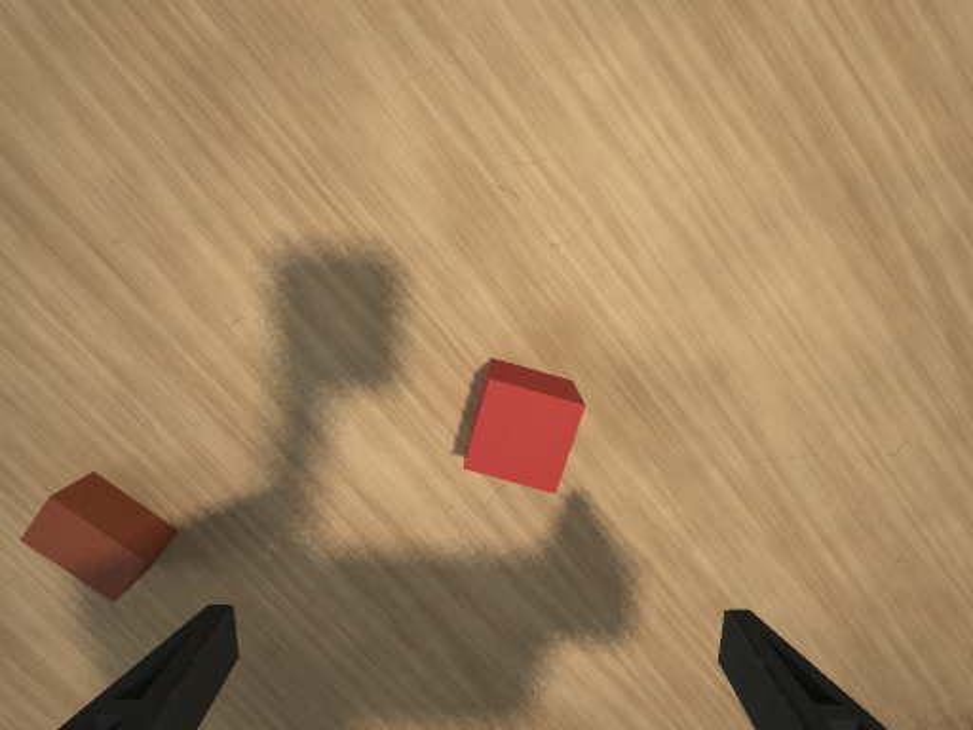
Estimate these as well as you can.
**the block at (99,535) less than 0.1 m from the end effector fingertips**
No.

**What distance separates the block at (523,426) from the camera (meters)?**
0.21

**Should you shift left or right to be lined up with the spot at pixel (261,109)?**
left

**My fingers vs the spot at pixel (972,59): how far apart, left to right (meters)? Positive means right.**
+0.19

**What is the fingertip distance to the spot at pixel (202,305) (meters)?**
0.19

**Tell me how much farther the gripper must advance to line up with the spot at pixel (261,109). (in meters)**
0.14

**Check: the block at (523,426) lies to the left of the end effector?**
No.

